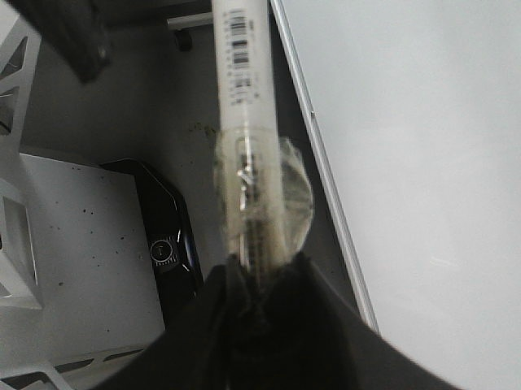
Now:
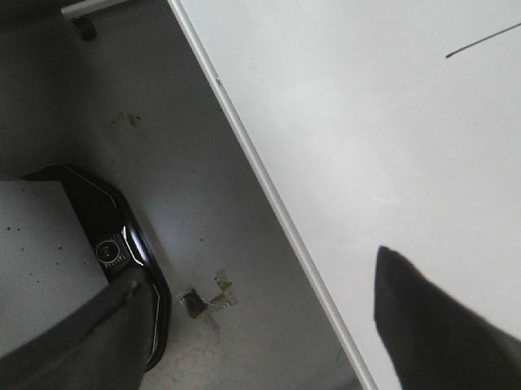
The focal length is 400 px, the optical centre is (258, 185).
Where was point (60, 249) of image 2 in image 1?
[122, 239]
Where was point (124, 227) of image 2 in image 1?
[179, 231]
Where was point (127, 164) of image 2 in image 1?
[194, 171]
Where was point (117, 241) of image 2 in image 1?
[171, 243]
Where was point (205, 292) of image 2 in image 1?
hidden
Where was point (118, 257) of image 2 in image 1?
[169, 259]
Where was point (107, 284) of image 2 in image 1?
[154, 282]
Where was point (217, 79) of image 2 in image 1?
[312, 112]
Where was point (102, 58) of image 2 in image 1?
[193, 70]
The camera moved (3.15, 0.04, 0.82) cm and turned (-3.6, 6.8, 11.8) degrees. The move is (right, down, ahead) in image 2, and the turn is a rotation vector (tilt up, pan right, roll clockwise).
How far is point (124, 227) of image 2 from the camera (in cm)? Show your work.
Same point in image 1: (179, 231)
Lens distortion: small
Without the rotation = (179, 231) rotated by (3.6, -6.8, -11.8) degrees = (138, 227)
Parallax in x = 138 - 124 = 14 px
Pixels from centre = 138 - 258 = -120 px
Depth = (focal length * move right - pixels from centre * move ahead) / parallax = (400 * 3.15 - (-120) * 0.82) / 14 = (1260 - (-98.4)) / 14 = 1358.4 / 14 = 97.0 cm
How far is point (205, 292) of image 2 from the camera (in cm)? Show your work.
Same point in image 1: hidden, so can't triangulate
Depth by eye: about 107.7 cm
